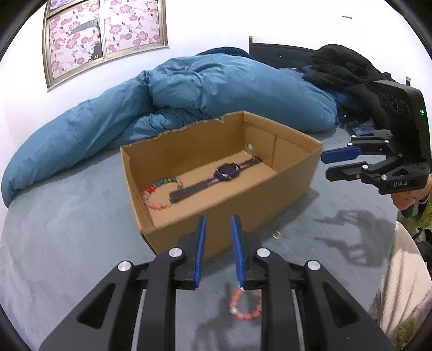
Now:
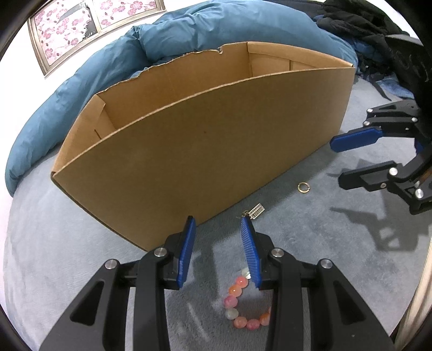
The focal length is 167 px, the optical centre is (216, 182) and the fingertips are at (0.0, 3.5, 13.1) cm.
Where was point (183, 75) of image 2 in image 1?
[193, 140]
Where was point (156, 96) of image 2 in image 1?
[170, 156]
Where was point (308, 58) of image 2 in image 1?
[289, 135]
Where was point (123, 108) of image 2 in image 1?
[144, 164]
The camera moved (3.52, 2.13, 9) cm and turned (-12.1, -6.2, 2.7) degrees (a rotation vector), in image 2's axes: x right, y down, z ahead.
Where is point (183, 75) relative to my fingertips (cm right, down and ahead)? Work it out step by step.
Match in image 1: (193, 140)
Lens distortion: too large to triangulate
Depth by eye ≈ 23.7 cm
Right of the camera ≈ -5.5 cm
Down from the camera ≈ -18.2 cm
Offset = (right, down, depth) − fingertips = (-5.5, -18.2, 23.7) − (0.0, 3.5, 13.1) = (-5.5, -21.7, 10.6) cm
Between the fingers? no
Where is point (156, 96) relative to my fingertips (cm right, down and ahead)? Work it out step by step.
Match in image 1: (170, 156)
Lens distortion: too large to triangulate
Depth by eye ≈ 24.0 cm
Right of the camera ≈ -9.9 cm
Down from the camera ≈ -14.5 cm
Offset = (right, down, depth) − fingertips = (-9.9, -14.5, 24.0) − (0.0, 3.5, 13.1) = (-9.9, -18.0, 10.9) cm
Between the fingers? no
